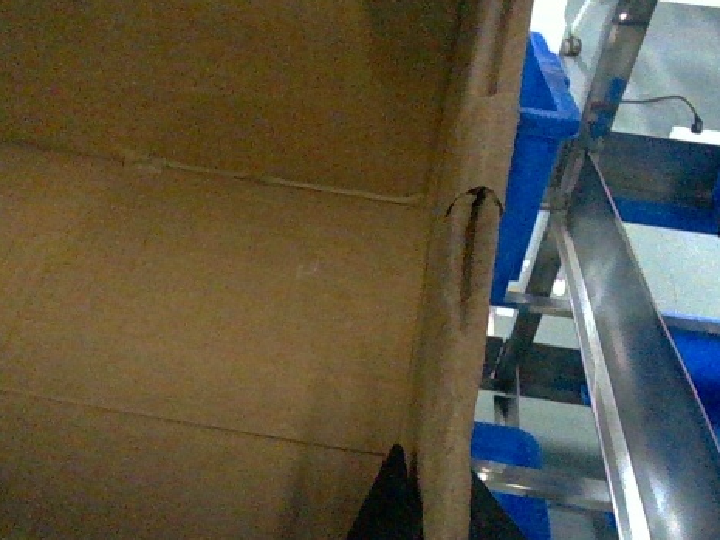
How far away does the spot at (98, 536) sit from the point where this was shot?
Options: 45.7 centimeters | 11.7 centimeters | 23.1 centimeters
23.1 centimeters
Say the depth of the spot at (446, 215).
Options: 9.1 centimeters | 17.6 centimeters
9.1 centimeters
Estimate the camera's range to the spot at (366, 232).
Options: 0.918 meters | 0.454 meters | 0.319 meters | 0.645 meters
0.319 meters
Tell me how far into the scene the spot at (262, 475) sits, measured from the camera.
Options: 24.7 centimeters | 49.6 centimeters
24.7 centimeters
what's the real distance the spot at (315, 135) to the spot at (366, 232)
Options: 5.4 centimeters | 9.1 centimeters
5.4 centimeters
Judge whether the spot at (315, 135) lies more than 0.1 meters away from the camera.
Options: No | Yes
Yes
